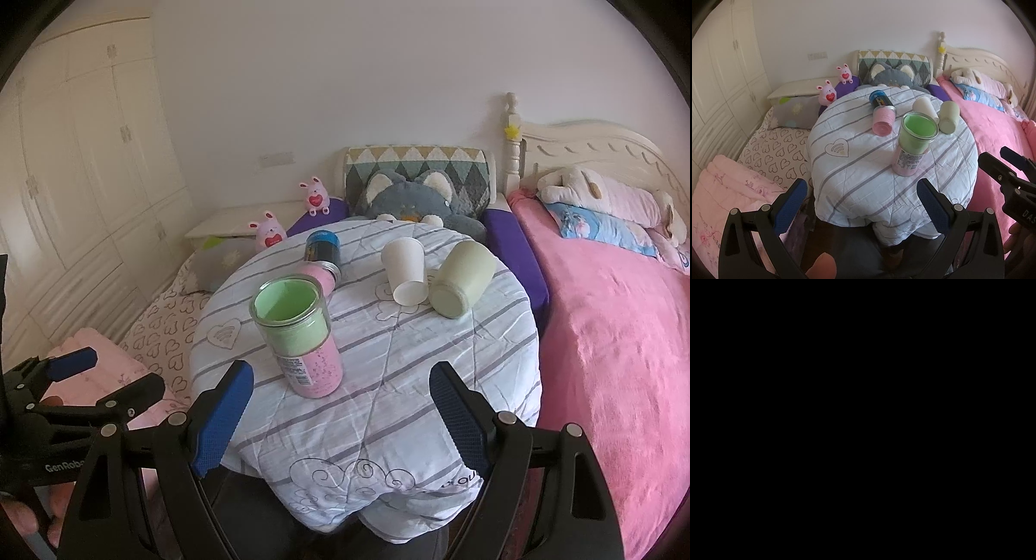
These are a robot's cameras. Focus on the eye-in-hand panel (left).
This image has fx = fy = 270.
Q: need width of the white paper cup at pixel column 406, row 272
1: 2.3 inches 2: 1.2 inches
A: 1
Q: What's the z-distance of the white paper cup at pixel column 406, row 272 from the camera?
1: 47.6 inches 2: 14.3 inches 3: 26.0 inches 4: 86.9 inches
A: 2
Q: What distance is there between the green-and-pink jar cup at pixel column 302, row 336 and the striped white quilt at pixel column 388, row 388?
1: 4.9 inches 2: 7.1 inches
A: 1
